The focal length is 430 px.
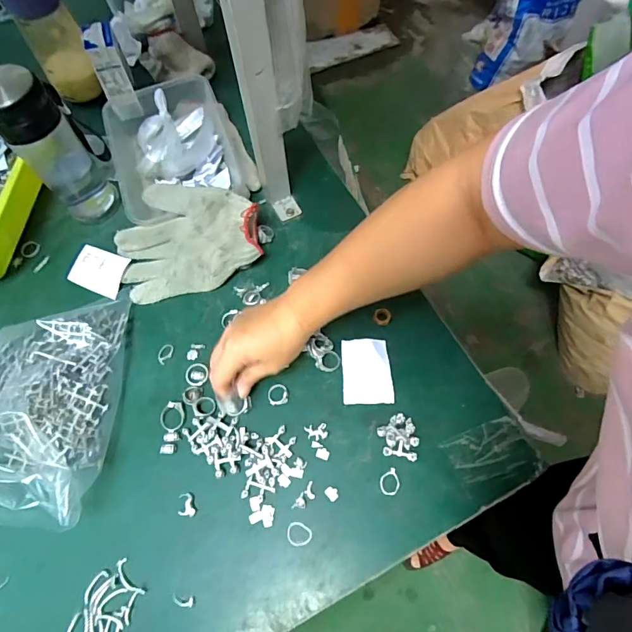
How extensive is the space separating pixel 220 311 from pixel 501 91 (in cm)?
101.9

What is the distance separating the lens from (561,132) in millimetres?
213

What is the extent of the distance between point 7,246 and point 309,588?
0.518 metres

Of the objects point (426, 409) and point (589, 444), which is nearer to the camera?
point (426, 409)

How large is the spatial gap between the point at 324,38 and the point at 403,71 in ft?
1.154

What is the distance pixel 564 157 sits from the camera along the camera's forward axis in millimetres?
211

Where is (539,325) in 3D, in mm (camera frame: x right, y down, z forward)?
(635, 28, 1209)

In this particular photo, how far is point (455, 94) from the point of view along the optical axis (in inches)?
63.74

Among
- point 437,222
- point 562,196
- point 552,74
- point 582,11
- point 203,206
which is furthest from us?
point 582,11

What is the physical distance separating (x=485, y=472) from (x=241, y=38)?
464 millimetres

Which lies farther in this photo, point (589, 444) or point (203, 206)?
point (589, 444)

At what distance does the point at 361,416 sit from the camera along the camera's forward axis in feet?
1.474

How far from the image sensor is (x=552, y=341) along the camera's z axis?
3.941 ft

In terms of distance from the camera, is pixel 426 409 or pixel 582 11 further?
pixel 582 11

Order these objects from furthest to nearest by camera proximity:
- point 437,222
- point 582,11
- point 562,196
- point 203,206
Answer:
point 582,11 → point 203,206 → point 437,222 → point 562,196

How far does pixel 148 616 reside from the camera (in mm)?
382

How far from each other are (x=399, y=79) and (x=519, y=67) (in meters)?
0.421

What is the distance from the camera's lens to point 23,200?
515 millimetres

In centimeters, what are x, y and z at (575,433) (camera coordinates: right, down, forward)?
(64.4, 29.3, 105.7)

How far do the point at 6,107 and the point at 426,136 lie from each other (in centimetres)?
114.9

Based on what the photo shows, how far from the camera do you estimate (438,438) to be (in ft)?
1.422

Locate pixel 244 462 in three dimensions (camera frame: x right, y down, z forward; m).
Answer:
(-0.071, 0.146, 0.424)

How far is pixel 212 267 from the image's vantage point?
20.28 inches
